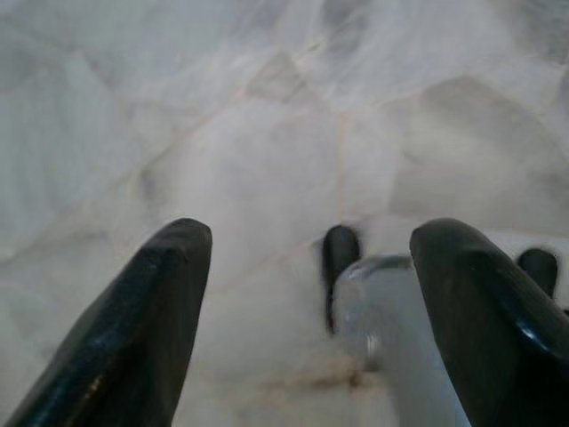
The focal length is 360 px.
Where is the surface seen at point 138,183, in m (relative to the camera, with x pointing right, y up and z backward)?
(-0.267, 0.052, -0.651)

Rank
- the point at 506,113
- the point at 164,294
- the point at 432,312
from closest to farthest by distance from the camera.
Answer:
1. the point at 164,294
2. the point at 432,312
3. the point at 506,113

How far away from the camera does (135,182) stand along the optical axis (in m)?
0.65

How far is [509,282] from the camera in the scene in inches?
2.53

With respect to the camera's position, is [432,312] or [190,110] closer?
[432,312]

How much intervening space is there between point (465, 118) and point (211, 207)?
1.534 feet

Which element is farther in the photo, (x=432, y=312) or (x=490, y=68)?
(x=490, y=68)

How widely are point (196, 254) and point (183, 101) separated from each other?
620 mm

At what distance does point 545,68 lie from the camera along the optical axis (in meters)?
0.61

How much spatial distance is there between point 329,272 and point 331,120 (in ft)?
0.87

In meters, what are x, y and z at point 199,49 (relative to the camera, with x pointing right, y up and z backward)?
(-0.154, 0.292, -0.643)

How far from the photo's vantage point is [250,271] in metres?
0.64

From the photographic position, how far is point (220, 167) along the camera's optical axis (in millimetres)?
640

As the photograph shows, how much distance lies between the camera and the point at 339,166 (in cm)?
62.5

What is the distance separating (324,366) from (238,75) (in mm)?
534

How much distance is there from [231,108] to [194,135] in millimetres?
82

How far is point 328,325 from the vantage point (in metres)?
0.63

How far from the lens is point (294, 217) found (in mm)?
631

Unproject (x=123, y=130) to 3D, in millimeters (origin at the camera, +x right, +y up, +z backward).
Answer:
(-296, 149, -653)

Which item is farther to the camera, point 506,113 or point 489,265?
point 506,113

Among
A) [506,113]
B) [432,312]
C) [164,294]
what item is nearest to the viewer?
[164,294]

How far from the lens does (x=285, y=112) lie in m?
0.63

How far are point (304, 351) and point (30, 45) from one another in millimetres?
787
